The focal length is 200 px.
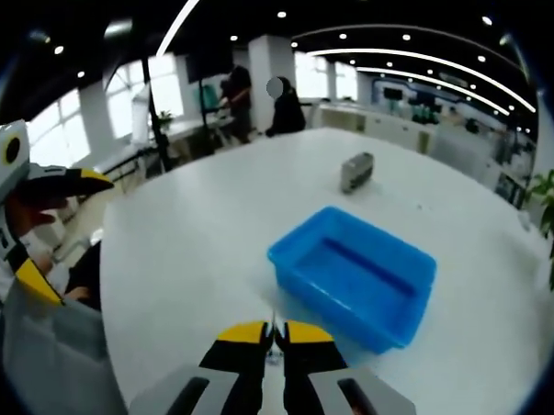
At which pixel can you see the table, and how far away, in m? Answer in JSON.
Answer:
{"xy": [188, 231], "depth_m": 0.321}

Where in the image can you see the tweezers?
(274, 315)

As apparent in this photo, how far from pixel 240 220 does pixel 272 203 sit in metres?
0.08

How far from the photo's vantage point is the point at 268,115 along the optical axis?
3.25 m

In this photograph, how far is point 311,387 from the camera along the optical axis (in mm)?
40

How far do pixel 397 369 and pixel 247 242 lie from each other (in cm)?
26.5

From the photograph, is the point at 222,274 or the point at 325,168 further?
the point at 325,168

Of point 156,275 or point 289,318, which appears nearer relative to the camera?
point 289,318

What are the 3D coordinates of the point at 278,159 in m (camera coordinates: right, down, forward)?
(0.006, -0.150, 0.594)

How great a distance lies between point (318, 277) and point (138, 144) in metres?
0.82

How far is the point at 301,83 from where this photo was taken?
3997mm

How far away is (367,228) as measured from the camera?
225 mm

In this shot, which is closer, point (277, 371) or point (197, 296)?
point (277, 371)

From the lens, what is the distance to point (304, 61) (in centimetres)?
374.5

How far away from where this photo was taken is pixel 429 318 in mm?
154

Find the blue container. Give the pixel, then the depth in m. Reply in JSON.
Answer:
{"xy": [354, 275], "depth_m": 0.223}

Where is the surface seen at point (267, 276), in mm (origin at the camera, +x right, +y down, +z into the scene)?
(-12, 87, 236)

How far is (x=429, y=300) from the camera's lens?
0.17m

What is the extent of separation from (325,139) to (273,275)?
2.377ft

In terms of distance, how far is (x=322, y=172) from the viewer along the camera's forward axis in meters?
0.50
